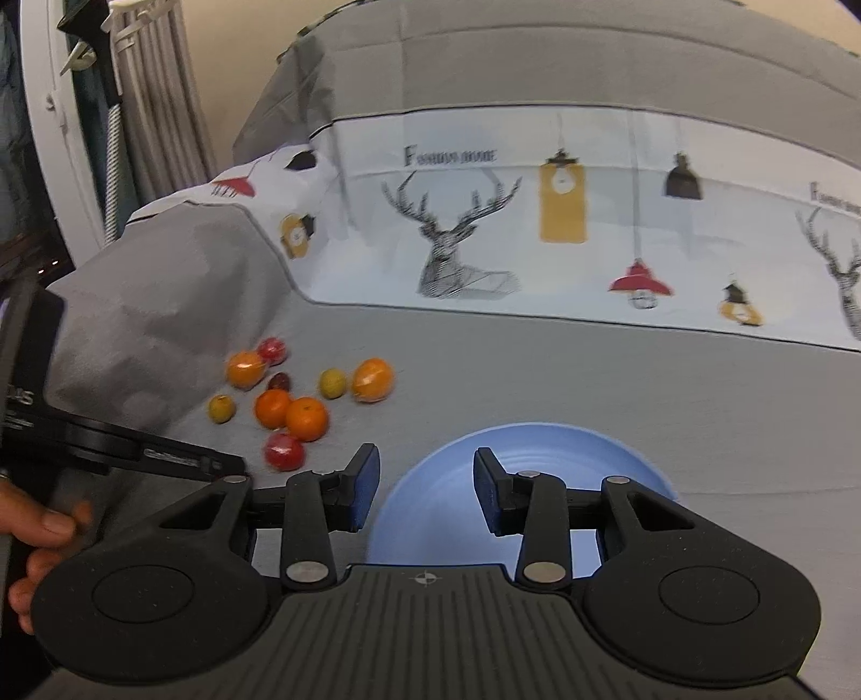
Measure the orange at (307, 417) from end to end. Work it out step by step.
Actual size ≈ 3.7 cm
Endpoints: (307, 397), (307, 441)
Size in the image = 441 - 397 = 44 px
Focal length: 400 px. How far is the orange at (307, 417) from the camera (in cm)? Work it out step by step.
Distance from the camera = focal length * actual size / size in the image = 400 * 3.7 / 44 = 33.6 cm
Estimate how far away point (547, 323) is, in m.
0.42
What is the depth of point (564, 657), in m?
0.04
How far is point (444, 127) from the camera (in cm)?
49.9
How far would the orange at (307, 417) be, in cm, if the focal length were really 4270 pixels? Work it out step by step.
Distance from the camera = focal length * actual size / size in the image = 4270 * 3.7 / 44 = 359.1 cm
